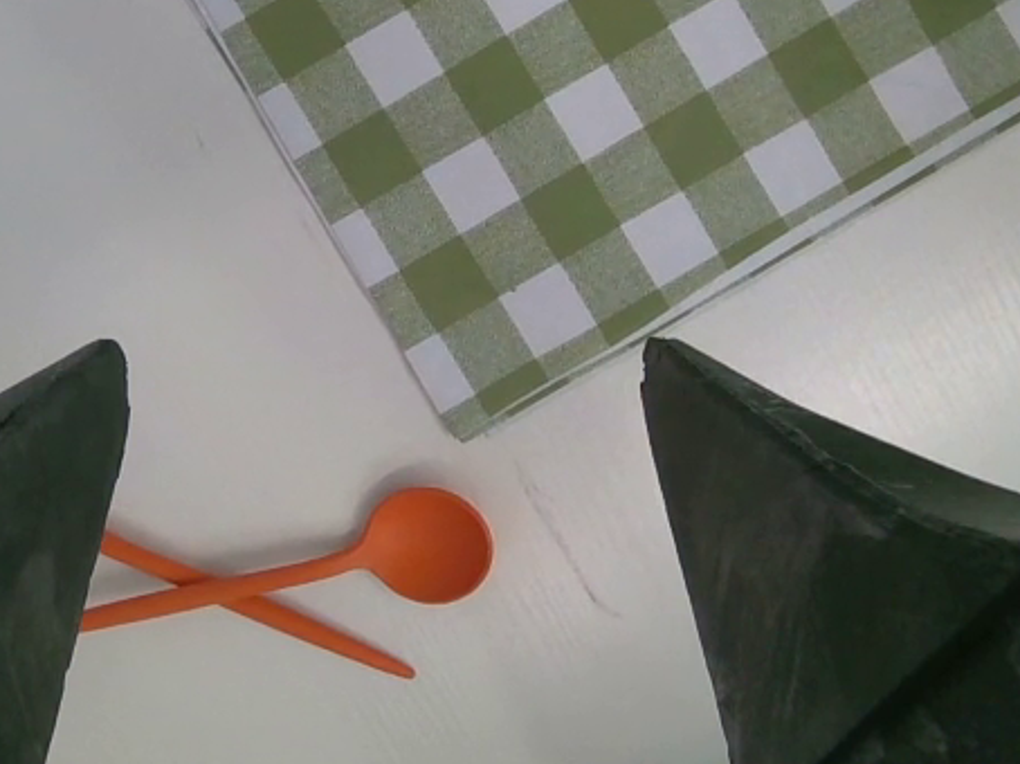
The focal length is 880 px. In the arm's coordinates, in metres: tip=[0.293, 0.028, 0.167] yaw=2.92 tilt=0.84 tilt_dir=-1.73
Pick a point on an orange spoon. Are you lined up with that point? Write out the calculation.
Orange spoon: at (425, 544)
Where the gripper would land, going straight down: (416, 292)
Error right in the image: about 0.002 m
Error up in the image: about -0.087 m
Image right, in the arm's axes = (cos(yaw), sin(yaw)) = (cos(2.92), sin(2.92)) = (-0.976, 0.220)
Image up, in the arm's axes = (-sin(yaw), cos(yaw)) = (-0.220, -0.976)
Move = error right * image right + error up * image up = 0.002 * (-0.976, 0.220) + (-0.087) * (-0.220, -0.976) = (0.017, 0.085) m
Target = tip + move = (0.293, 0.028) + (0.017, 0.085) = (0.310, 0.113) m
Length of the move = sqrt(0.017^2 + 0.085^2) = 0.087 m
Lined up (within 0.02 m)? 0.087 >= 0.02, so no
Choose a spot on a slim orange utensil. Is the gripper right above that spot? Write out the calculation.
Slim orange utensil: at (266, 612)
Where the gripper would land, going straight down: (416, 292)
Error right in the image: about -0.054 m
Error up in the image: about -0.113 m
Image right, in the arm's axes = (cos(yaw), sin(yaw)) = (cos(2.92), sin(2.92)) = (-0.976, 0.220)
Image up, in the arm's axes = (-sin(yaw), cos(yaw)) = (-0.220, -0.976)
Move = error right * image right + error up * image up = -0.054 * (-0.976, 0.220) + (-0.113) * (-0.220, -0.976) = (0.078, 0.098) m
Target = tip + move = (0.293, 0.028) + (0.078, 0.098) = (0.371, 0.126) m
Length of the move = sqrt(0.078^2 + 0.098^2) = 0.125 m
Lined up (within 0.02 m)? 0.125 >= 0.02, so no
